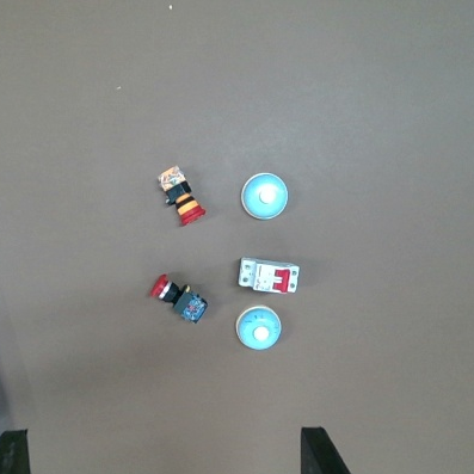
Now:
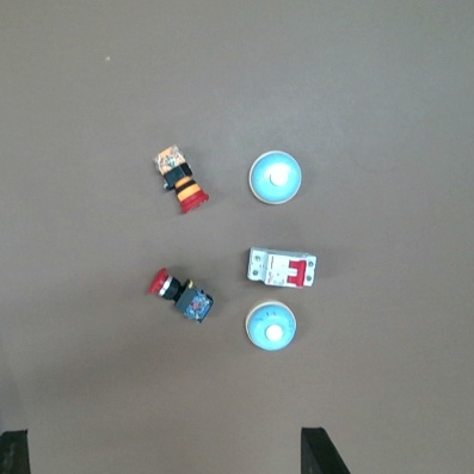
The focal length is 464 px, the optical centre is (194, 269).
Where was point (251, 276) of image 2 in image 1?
[241, 283]
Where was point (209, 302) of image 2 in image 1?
[204, 305]
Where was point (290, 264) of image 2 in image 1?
[276, 273]
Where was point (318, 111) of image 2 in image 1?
[303, 138]
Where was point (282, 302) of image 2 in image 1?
[269, 306]
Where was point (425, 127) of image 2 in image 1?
[397, 154]
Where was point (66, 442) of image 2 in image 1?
[71, 430]
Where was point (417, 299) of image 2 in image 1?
[389, 306]
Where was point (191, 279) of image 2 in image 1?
[188, 285]
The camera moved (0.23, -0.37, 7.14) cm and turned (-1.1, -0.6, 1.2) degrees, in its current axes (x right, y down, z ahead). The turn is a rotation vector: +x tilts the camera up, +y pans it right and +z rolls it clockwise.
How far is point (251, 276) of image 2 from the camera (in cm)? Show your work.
In image 1: (241, 283)
Lens distortion: small
Without the rotation = (241, 283) rotated by (1.1, 0.6, -1.2) degrees = (246, 273)
Shift in x = 246 − 251 = -5 px, too small to triangulate
Estimated depth ≈ 55.9 cm
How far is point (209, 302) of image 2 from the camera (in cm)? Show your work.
In image 1: (204, 305)
Lens distortion: small
Without the rotation = (204, 305) rotated by (1.1, 0.6, -1.2) degrees = (210, 296)
Shift in y = 296 − 302 = -6 px, too small to triangulate
Estimated depth ≈ 58.1 cm
